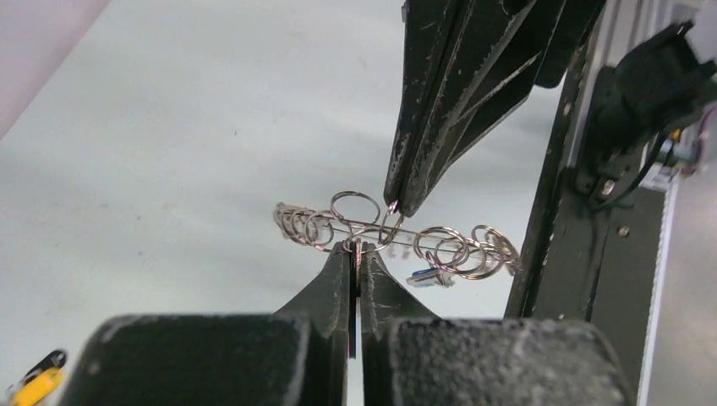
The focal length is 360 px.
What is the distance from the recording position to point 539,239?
0.44 metres

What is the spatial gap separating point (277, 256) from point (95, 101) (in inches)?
14.25

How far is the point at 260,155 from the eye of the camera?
48.3 cm

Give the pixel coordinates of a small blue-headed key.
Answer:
[425,277]

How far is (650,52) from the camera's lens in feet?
1.15

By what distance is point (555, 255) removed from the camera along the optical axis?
1.384ft

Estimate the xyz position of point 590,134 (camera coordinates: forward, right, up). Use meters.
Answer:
(0.463, 0.294, 0.089)

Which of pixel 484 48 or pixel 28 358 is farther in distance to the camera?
pixel 28 358

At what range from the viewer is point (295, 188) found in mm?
465

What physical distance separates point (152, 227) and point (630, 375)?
0.57 metres

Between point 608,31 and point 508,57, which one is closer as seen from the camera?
point 508,57

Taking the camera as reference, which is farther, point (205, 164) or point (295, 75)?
point (295, 75)

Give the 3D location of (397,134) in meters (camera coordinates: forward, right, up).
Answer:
(0.135, 0.014, 0.026)

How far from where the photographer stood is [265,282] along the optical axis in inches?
16.81

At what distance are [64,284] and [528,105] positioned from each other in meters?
0.63

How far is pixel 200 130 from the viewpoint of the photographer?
0.50 m

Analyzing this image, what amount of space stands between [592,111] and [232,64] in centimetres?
50.3

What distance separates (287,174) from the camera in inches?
18.58
